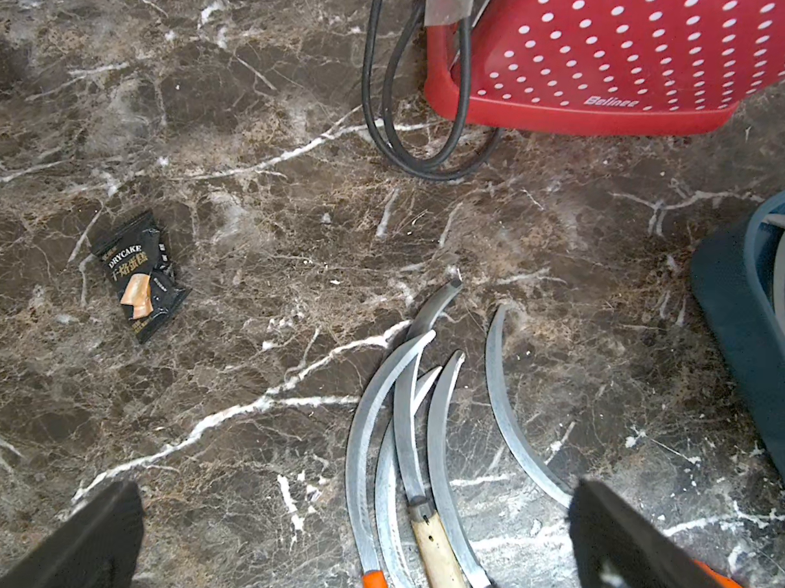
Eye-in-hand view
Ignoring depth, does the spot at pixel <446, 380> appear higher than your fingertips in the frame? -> yes
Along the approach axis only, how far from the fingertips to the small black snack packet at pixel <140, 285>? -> approx. 212 mm
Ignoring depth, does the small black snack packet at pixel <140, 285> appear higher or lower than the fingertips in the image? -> higher
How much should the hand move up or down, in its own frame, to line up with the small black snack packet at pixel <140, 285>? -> down: 71 mm
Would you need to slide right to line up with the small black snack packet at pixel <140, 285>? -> no
